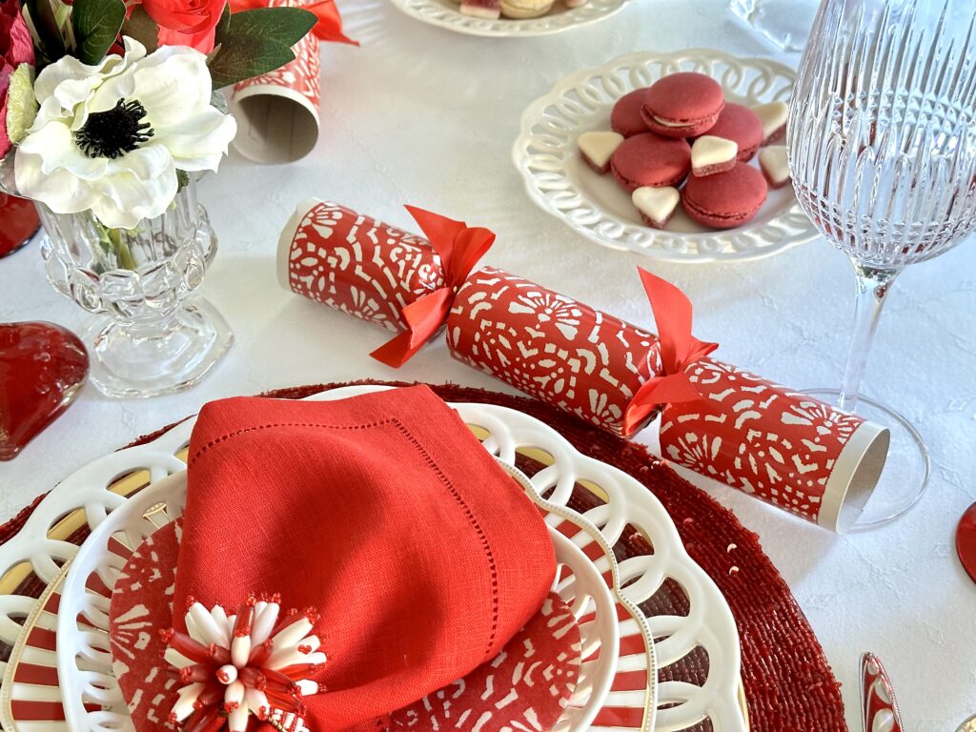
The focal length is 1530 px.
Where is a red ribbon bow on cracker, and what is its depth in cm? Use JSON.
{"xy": [671, 352], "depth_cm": 75.5}
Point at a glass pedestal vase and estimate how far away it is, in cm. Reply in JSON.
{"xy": [140, 294], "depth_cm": 76.0}
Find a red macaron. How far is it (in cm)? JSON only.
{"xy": [725, 197], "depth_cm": 83.1}
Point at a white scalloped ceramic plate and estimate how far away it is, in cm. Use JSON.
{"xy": [612, 201], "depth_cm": 86.9}
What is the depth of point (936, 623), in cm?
68.8
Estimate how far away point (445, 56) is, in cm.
100.8
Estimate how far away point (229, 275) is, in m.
0.852
